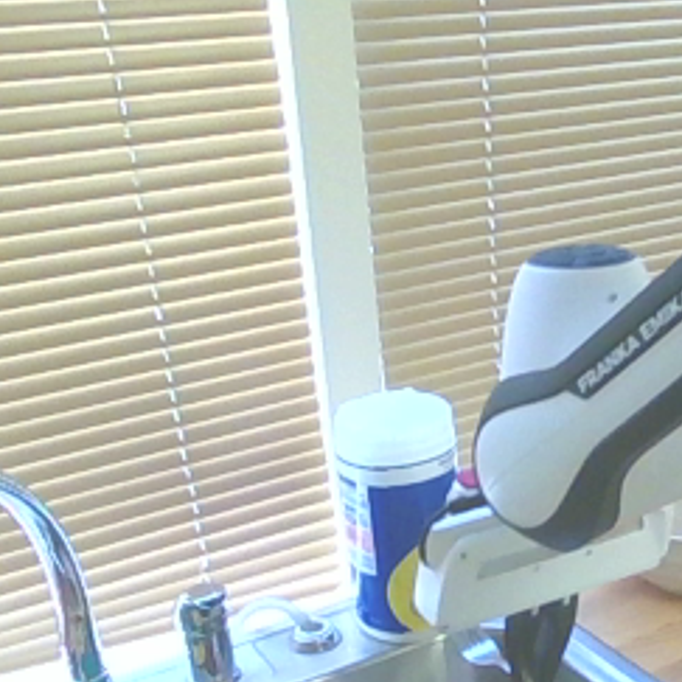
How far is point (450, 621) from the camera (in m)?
0.750
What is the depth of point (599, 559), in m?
0.799
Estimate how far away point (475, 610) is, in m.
0.758
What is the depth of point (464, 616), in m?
0.755
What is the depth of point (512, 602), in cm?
77.3
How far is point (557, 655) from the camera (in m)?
0.835
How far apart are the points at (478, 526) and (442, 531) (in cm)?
2.6
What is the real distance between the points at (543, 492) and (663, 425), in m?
0.081
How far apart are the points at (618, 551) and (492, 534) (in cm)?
11.9
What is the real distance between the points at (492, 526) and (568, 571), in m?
0.082
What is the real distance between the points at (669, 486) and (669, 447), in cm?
2.5
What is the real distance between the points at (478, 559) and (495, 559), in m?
0.016
